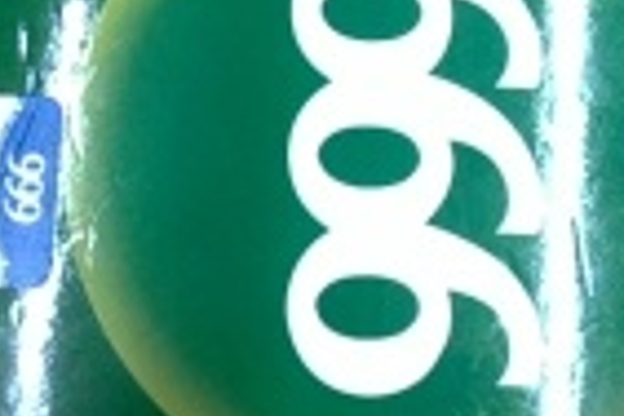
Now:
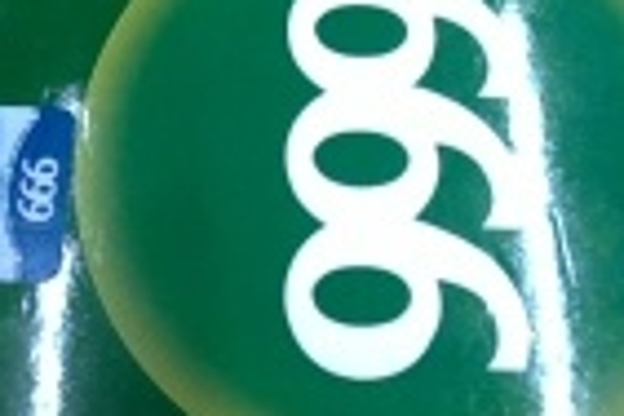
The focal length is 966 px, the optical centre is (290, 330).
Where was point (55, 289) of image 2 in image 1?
moved
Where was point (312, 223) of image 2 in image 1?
moved
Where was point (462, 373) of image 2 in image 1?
moved
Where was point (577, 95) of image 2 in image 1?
moved
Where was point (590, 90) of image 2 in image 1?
moved
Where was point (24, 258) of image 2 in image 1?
moved
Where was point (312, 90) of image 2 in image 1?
moved
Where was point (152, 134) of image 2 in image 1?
moved
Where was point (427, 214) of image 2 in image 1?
moved
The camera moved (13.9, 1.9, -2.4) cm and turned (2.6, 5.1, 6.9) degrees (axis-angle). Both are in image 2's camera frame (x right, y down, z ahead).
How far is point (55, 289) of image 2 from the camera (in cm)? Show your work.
Match in image 1: it moved, so can't triangulate
Depth by eye ≈ 8.2 cm
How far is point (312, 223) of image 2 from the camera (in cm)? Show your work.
Match in image 1: it moved, so can't triangulate
Depth by eye ≈ 8.3 cm
